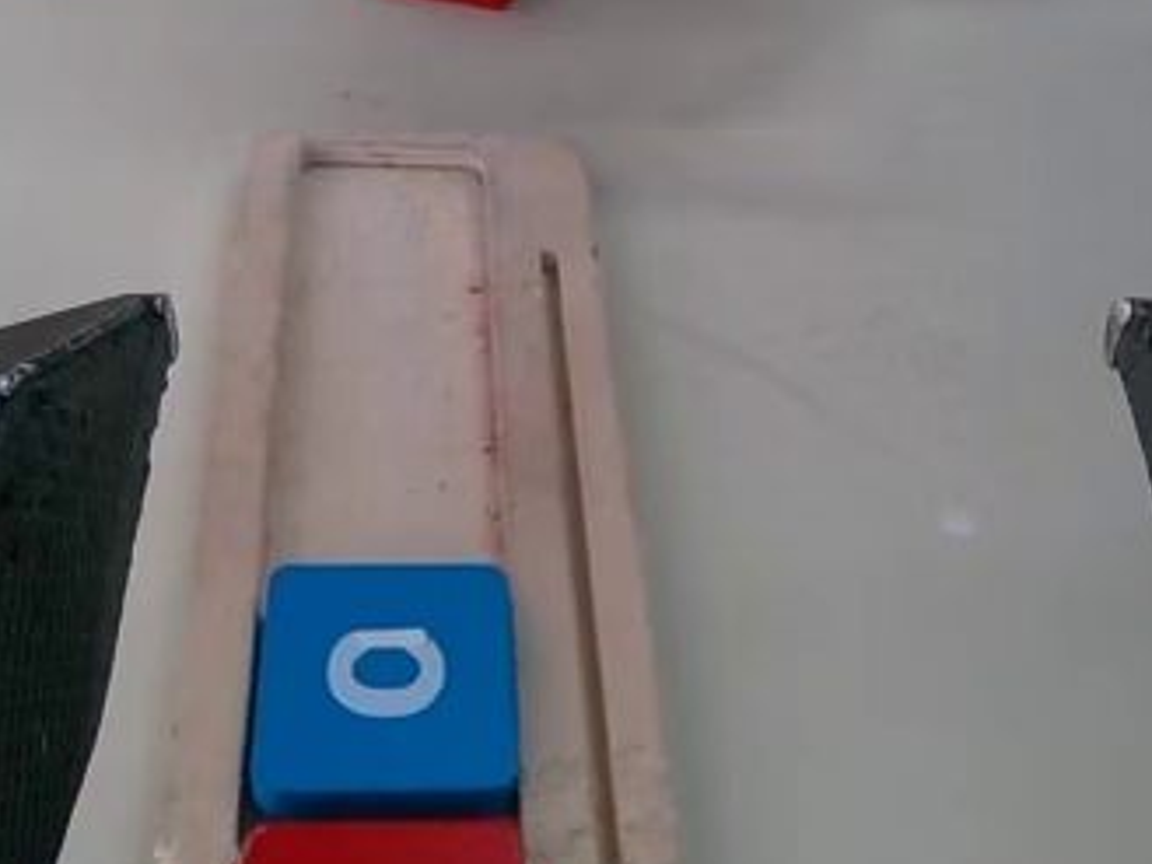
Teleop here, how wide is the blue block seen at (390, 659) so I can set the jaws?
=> My estimate is 3.1 centimeters.
